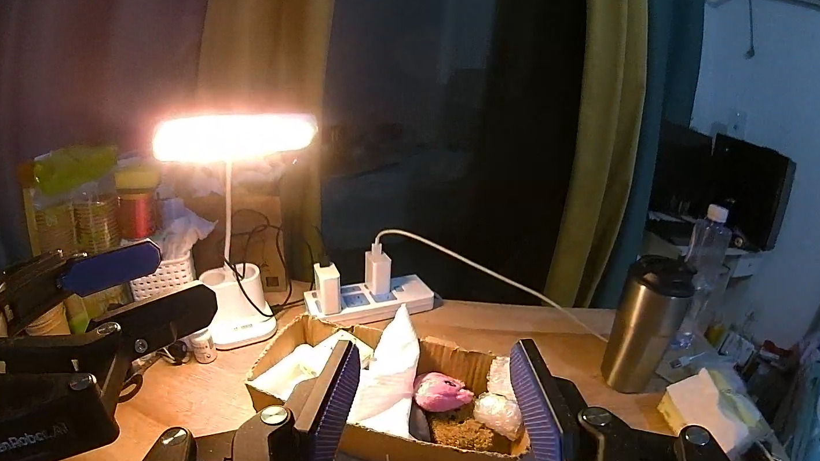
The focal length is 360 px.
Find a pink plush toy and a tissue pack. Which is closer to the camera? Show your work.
Pink plush toy: at (443, 390), depth ≈ 30.8 cm
Tissue pack: at (706, 407), depth ≈ 27.7 cm
Compare the depths: 27.7 < 30.8
Answer: tissue pack
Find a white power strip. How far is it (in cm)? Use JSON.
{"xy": [370, 300], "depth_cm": 50.6}
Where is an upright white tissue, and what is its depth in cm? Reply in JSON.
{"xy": [391, 372], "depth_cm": 30.7}
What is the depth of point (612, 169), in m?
0.873
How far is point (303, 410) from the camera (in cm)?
8.0
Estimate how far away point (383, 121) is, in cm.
76.9
